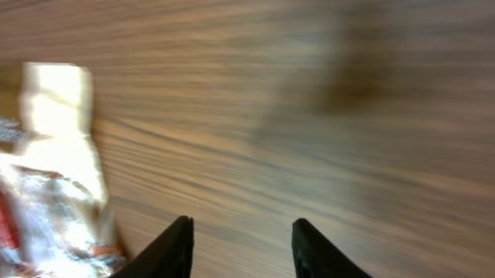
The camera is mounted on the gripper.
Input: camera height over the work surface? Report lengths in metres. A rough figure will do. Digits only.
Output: 0.12
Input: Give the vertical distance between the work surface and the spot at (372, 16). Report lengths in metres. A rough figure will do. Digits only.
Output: 0.00
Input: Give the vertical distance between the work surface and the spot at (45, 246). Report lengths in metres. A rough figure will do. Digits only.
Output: 0.03
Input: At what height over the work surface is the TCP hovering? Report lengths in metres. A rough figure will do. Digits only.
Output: 0.05
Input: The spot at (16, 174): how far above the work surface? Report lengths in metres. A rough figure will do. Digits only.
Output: 0.02
